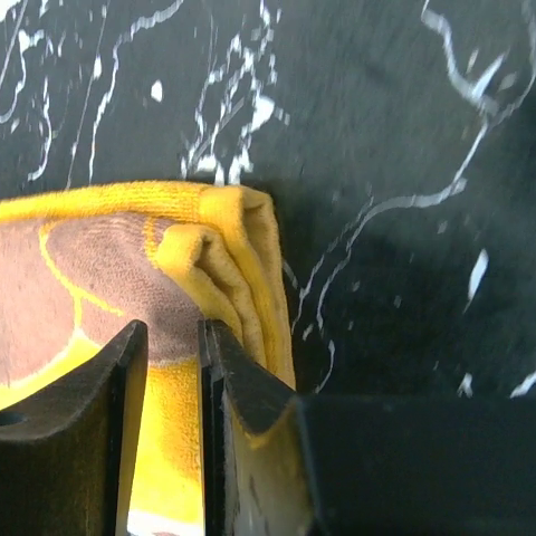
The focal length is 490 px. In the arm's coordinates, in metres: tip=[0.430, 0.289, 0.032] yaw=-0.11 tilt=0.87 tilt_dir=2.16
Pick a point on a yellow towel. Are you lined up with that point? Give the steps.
Yellow towel: at (8, 281)
Where the gripper would land if it went straight down: (178, 325)
Offset right in the picture ≈ -0.091 m
Offset up in the picture ≈ -0.001 m
Picture right, in the arm's axes = (cos(yaw), sin(yaw)) = (cos(-0.11), sin(-0.11)) = (0.994, -0.110)
Picture up, in the arm's axes = (-sin(yaw), cos(yaw)) = (0.110, 0.994)
Move = offset right × picture right + offset up × picture up = -0.091 × (0.994, -0.110) + (-0.001) × (0.110, 0.994) = (-0.091, 0.009) m
Target = tip + move = (0.430, 0.289) + (-0.091, 0.009) = (0.339, 0.298) m
Distance to move = √((-0.091)² + 0.009²) = 0.091 m
Lined up (within 0.02 m)? 0.091 ≥ 0.02, so no
